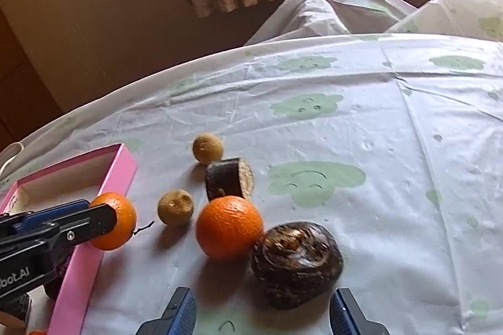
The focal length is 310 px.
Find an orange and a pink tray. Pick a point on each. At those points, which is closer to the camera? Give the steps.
Orange: at (229, 226), depth ~ 16.3 cm
Pink tray: at (58, 183), depth ~ 29.3 cm
Comparison: 16.3 < 29.3
Answer: orange
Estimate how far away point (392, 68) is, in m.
0.28
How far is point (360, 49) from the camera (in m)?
0.33
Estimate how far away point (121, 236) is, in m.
0.19
